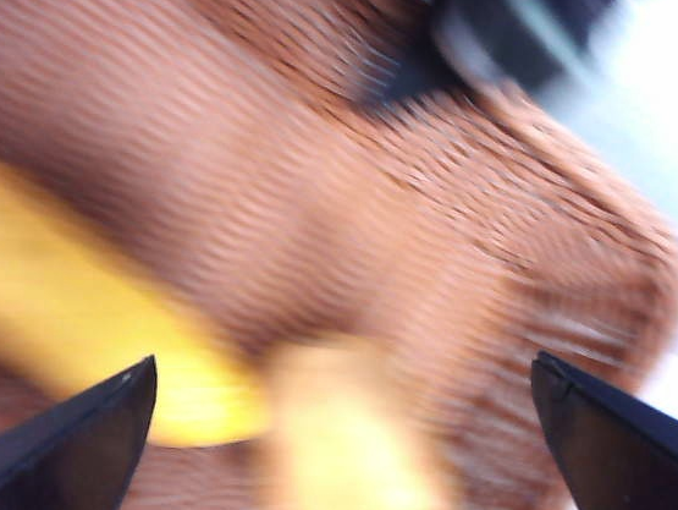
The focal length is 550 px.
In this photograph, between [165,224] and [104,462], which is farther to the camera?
[165,224]

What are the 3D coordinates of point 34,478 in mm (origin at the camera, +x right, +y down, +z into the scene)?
(-45, 33, 83)

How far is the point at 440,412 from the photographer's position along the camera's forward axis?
239 mm

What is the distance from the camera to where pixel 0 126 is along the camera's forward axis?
211 mm

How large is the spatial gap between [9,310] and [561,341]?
21.6cm

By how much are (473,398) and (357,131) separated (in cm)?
12.6

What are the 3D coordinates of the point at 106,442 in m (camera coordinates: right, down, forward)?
(-0.042, 0.034, 0.102)

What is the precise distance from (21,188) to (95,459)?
0.502 feet

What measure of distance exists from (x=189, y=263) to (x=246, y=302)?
27 millimetres

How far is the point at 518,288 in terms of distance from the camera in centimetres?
25.2

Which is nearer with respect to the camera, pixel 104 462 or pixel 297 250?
pixel 104 462

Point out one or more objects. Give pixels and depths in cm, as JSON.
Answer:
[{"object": "yellow corn chunk", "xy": [56, 322], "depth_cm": 19.5}]

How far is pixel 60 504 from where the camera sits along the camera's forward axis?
8.9 cm

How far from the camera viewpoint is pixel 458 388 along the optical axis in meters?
0.24

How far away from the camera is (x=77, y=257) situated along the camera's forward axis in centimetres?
20.3

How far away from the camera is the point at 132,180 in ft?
0.72

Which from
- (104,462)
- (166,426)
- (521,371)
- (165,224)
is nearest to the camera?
(104,462)

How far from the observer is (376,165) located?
236mm
